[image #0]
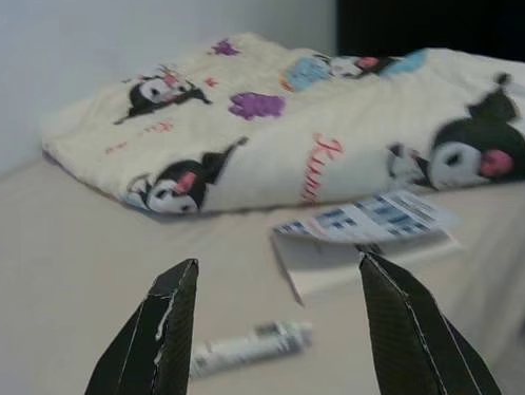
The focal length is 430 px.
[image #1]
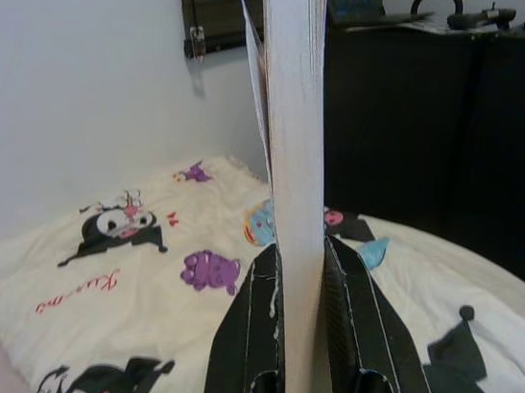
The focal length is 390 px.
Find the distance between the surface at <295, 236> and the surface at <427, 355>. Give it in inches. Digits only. 18
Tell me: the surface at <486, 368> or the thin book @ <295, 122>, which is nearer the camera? thin book @ <295, 122>
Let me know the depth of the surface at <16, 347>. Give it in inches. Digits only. 25
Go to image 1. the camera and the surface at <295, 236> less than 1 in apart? nope
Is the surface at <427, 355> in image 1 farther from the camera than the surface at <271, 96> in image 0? nope
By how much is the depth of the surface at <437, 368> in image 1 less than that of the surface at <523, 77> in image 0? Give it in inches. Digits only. 6
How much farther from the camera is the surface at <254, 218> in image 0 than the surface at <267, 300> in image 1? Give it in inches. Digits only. 22
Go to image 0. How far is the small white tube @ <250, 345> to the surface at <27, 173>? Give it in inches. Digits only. 26
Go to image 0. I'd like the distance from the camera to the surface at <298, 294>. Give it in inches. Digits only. 19
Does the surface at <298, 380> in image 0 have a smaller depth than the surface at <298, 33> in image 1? nope
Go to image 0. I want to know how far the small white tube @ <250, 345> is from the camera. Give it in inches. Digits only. 17
